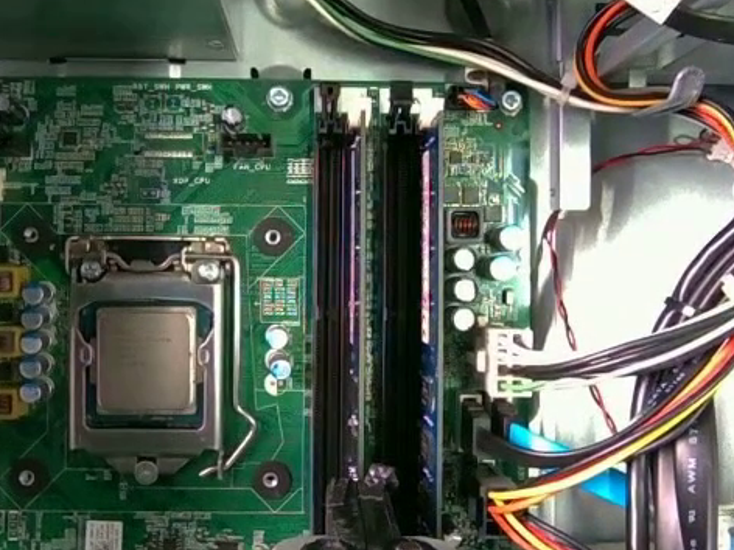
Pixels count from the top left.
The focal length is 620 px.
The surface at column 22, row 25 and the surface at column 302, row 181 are 3.6 inches apart.
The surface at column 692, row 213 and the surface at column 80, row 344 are 8.1 inches apart.
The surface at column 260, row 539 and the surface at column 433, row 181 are 4.8 inches apart.
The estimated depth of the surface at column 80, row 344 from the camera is 7.0 inches.
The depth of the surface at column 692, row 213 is 8.6 inches.
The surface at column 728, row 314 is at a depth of 5.8 inches.
